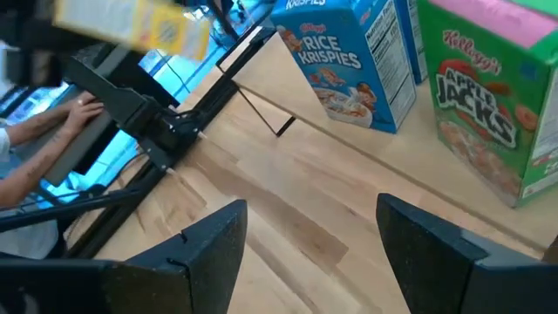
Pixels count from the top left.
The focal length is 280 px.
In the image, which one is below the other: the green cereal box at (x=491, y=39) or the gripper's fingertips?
The gripper's fingertips
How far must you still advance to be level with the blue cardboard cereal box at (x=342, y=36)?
4.0 in
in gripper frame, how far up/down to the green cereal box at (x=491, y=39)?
Up: 2.4 in
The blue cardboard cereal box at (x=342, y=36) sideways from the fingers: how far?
Right: 1.1 in
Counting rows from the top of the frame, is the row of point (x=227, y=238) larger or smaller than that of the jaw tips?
Larger
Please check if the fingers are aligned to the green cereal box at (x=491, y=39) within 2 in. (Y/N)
N
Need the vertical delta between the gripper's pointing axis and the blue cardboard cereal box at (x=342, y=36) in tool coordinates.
Up: 2.6 in
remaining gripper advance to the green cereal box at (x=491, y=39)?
0.8 in
